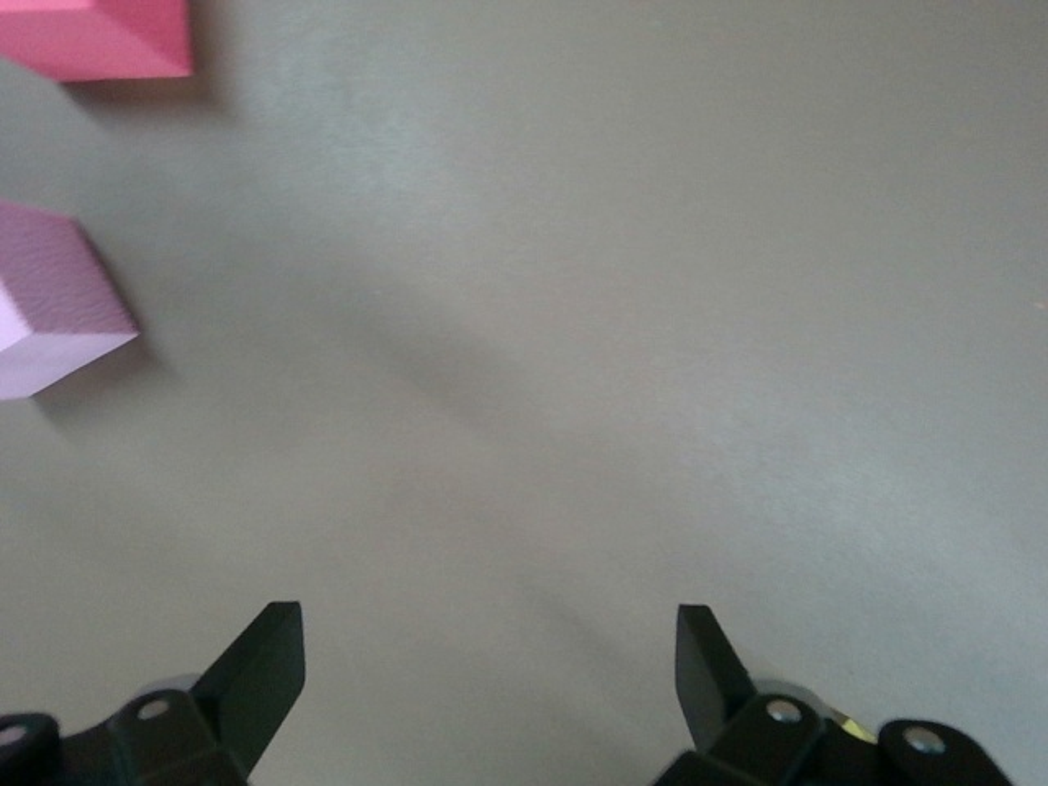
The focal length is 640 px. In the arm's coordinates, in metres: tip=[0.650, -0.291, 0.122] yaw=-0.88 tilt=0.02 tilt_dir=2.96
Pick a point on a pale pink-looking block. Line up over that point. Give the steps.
Pale pink-looking block: at (67, 40)
Where the gripper would land: (511, 508)
Gap right in the image ~ -0.159 m
Gap up in the image ~ 0.192 m
Image right, in the arm's axes = (cos(yaw), sin(yaw)) = (cos(-0.88), sin(-0.88)) = (0.637, -0.771)
Image up, in the arm's axes = (-sin(yaw), cos(yaw)) = (0.771, 0.637)
Move = gap right * image right + gap up * image up = -0.159 * (0.637, -0.771) + 0.192 * (0.771, 0.637) = (0.047, 0.245) m
Goal = tip + move = (0.650, -0.291) + (0.047, 0.245) = (0.697, -0.046) m
Distance to move = sqrt(0.047**2 + 0.245**2) = 0.249 m
Lined up before the move (within 0.02 m)? 0.249 >= 0.02, so no
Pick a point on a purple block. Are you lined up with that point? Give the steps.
Purple block: at (63, 318)
Where the gripper would land: (511, 508)
Gap right in the image ~ -0.172 m
Gap up in the image ~ 0.090 m
Image right, in the arm's axes = (cos(yaw), sin(yaw)) = (cos(-0.88), sin(-0.88)) = (0.637, -0.771)
Image up, in the arm's axes = (-sin(yaw), cos(yaw)) = (0.771, 0.637)
Move = gap right * image right + gap up * image up = -0.172 * (0.637, -0.771) + 0.090 * (0.771, 0.637) = (-0.040, 0.190) m
Goal = tip + move = (0.650, -0.291) + (-0.040, 0.190) = (0.610, -0.101) m
Distance to move = sqrt((-0.040)**2 + 0.190**2) = 0.194 m
Lined up (within 0.02 m)? 0.194 >= 0.02, so no
